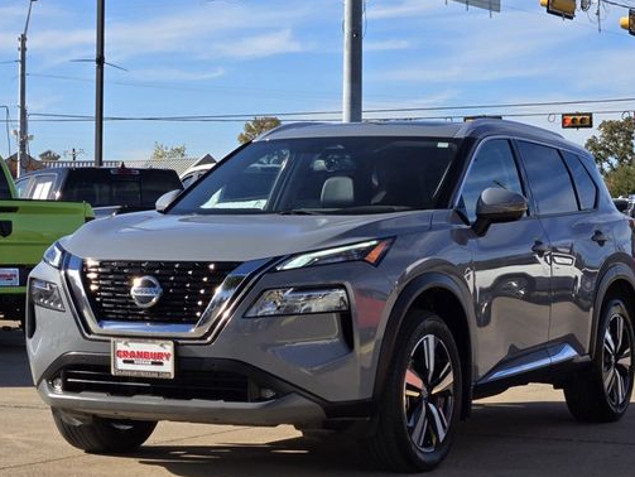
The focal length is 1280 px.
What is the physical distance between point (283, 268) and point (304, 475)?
3.89ft

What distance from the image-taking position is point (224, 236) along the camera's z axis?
6.24 m

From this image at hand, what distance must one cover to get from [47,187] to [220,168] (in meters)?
11.8

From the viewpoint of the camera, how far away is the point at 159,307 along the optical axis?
608 centimetres

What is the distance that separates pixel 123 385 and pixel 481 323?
79.0 inches

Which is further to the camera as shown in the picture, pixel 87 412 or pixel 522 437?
pixel 522 437

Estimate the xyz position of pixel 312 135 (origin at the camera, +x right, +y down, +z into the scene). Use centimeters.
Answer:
(-3, -62, 776)

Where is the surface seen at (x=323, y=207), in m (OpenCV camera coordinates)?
(0.03, -0.17, 7.05)

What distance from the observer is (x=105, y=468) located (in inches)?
263

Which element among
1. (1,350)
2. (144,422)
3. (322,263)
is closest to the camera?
(322,263)

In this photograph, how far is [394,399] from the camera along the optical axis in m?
6.17

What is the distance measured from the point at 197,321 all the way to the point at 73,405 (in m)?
0.87

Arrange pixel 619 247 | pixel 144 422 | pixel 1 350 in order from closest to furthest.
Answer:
1. pixel 144 422
2. pixel 619 247
3. pixel 1 350

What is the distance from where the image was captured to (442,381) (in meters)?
6.60

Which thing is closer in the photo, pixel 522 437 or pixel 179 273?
pixel 179 273

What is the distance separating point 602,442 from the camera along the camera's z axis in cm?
770

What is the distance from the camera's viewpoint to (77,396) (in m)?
6.31

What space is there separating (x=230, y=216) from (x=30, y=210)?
6.34 meters

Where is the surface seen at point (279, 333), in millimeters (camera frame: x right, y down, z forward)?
(-174, 439, 5888)

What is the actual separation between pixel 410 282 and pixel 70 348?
1704mm

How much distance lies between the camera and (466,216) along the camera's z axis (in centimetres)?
706

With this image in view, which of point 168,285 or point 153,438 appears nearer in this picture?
point 168,285

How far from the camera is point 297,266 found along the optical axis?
5975mm
